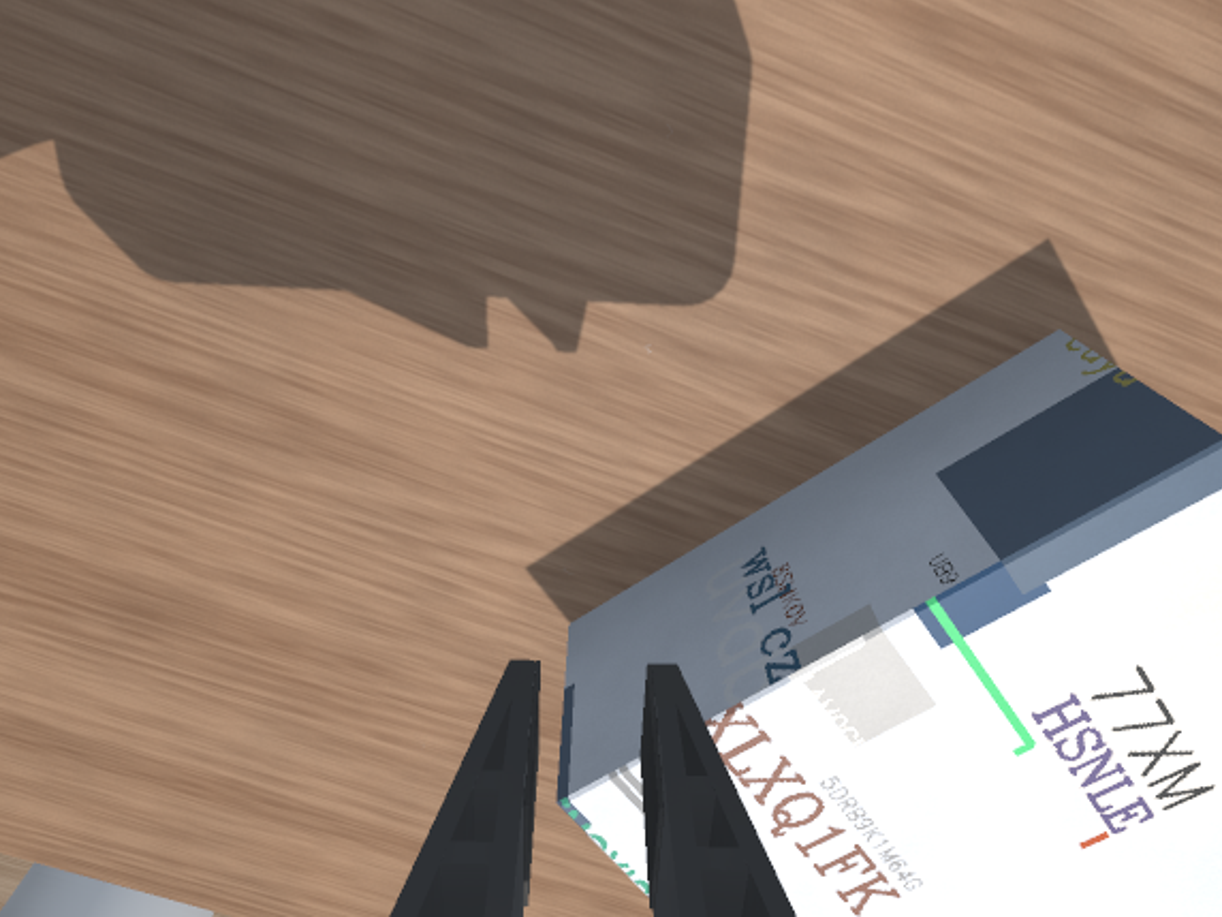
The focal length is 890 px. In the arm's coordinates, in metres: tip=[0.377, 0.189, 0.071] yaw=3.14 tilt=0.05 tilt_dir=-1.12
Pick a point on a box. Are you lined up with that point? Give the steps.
Box: pixel (975, 665)
Spot straight below the gripper: (599, 436)
Offset right in the picture ≈ 0.074 m
Offset up in the picture ≈ -0.017 m
Picture right, in the arm's axes = (cos(yaw), sin(yaw)) = (cos(3.14), sin(3.14)) = (-1.000, 0.002)
Picture up, in the arm's axes = (-sin(yaw), cos(yaw)) = (-0.002, -1.000)
Move = offset right × picture right + offset up × picture up = 0.074 × (-1.000, 0.002) + (-0.017) × (-0.002, -1.000) = (-0.074, 0.017) m
Goal = tip + move = (0.377, 0.189) + (-0.074, 0.017) = (0.303, 0.206) m
Distance to move = √((-0.074)² + 0.017²) = 0.076 m
Lined up (within 0.02 m)? 0.076 ≥ 0.02, so no
